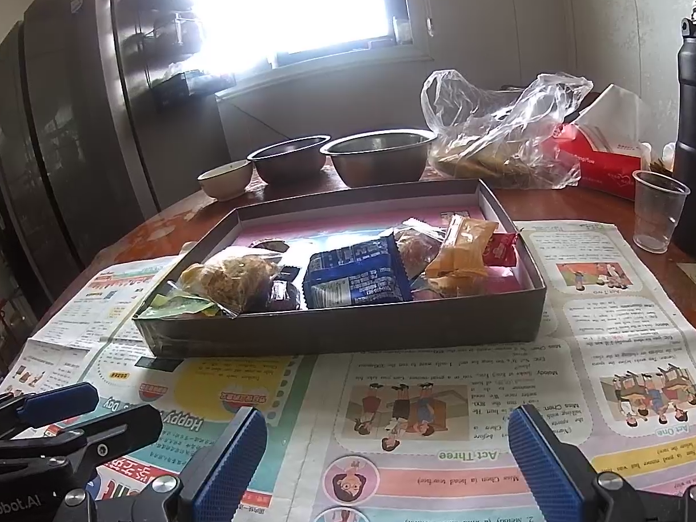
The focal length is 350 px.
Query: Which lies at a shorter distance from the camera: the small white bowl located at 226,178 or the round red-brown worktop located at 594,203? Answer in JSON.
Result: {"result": "round red-brown worktop"}
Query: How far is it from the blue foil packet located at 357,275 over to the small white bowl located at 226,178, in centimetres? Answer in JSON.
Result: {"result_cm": 48.3}
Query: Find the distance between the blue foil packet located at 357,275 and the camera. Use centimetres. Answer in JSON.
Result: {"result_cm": 22.1}
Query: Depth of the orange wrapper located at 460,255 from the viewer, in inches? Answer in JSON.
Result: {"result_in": 8.2}
